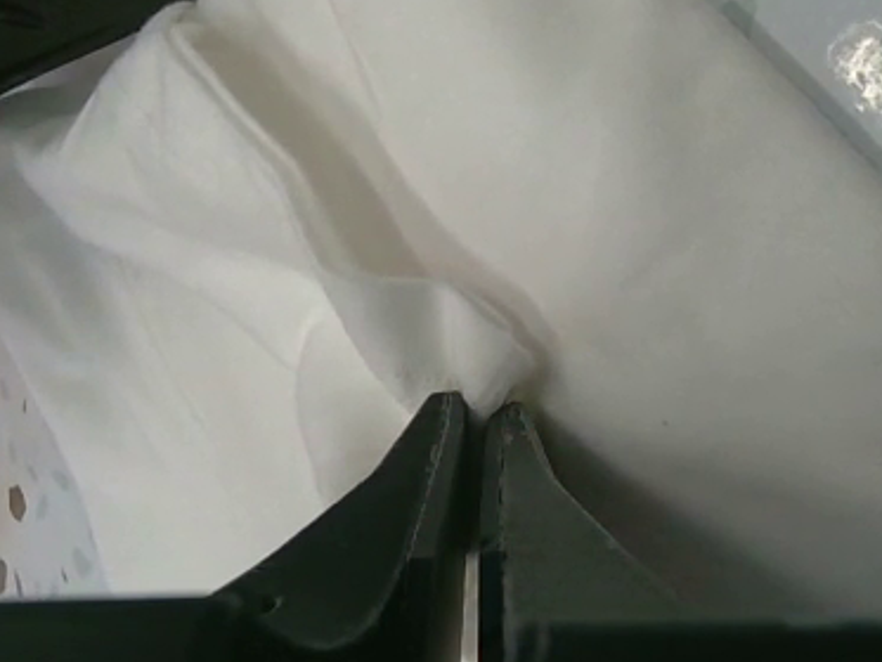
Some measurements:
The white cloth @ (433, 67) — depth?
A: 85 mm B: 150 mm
B
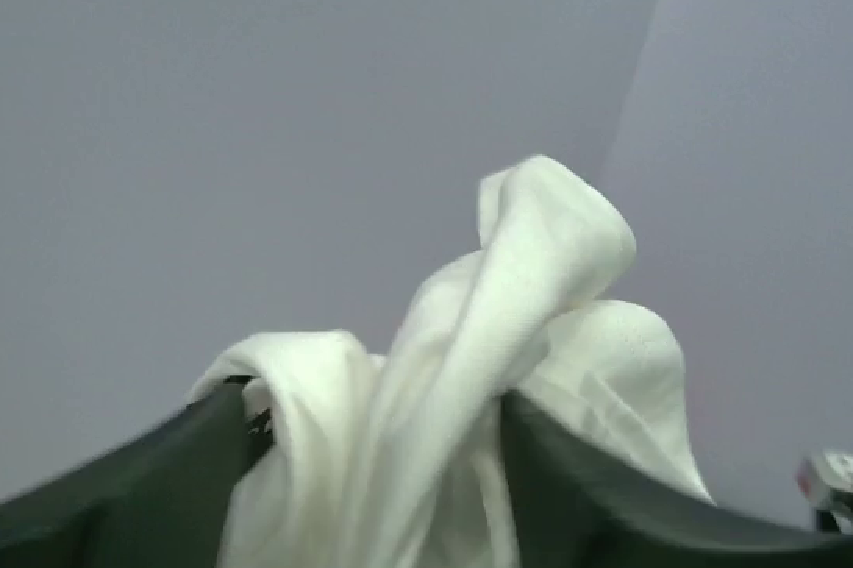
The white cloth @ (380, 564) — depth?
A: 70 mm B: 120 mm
B
